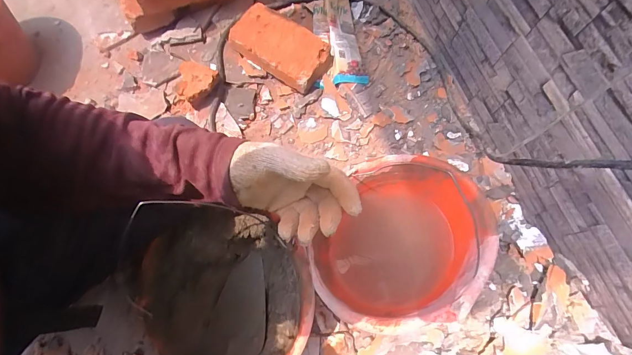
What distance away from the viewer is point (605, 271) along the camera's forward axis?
1.593ft

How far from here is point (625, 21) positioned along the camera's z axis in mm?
361

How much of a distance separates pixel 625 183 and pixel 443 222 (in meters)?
0.23

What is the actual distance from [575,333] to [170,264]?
617 mm

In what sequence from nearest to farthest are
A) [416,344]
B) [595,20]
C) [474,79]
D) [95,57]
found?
1. [595,20]
2. [416,344]
3. [474,79]
4. [95,57]

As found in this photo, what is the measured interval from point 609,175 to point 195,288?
0.57 metres

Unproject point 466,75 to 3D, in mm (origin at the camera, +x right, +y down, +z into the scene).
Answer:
(292, -198, 649)

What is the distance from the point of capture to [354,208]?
0.34 m

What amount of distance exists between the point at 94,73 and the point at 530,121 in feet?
2.77

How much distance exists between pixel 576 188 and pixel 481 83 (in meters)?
0.24

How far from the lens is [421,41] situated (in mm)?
739

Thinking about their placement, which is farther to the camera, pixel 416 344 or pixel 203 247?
pixel 416 344

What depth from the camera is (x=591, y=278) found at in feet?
1.69

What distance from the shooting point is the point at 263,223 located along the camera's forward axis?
478mm

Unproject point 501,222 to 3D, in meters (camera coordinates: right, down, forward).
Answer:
(0.332, 0.080, 0.597)

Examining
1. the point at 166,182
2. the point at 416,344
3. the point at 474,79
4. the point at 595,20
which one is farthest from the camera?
the point at 474,79

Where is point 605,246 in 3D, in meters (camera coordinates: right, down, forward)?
(0.408, 0.098, 0.473)

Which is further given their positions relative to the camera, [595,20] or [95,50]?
[95,50]

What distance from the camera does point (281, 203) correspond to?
0.37 meters

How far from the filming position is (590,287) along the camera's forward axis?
52.0 centimetres

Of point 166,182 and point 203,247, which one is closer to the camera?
point 166,182

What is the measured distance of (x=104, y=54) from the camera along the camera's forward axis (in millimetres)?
733

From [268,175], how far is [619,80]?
1.362 feet
